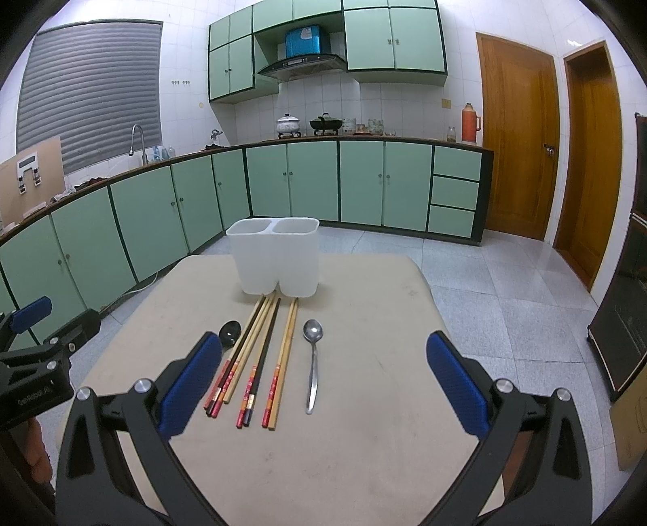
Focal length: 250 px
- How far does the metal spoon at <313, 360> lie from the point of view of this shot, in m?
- From where the picture was taken, the metal spoon at <313, 360> is about 0.308 m away.
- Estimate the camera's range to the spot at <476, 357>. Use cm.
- In camera coordinates, the spot at <476, 357> has a depth of 84.4 cm.
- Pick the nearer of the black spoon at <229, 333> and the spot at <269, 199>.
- Comparing the black spoon at <229, 333> and the spot at <269, 199>, the smaller distance from the camera belongs to the black spoon at <229, 333>.
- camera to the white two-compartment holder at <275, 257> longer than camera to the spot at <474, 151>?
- No.
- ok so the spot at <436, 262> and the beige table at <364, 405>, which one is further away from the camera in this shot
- Looking at the spot at <436, 262> and the beige table at <364, 405>, the one further back is the spot at <436, 262>.
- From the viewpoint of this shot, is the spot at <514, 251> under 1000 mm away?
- No.
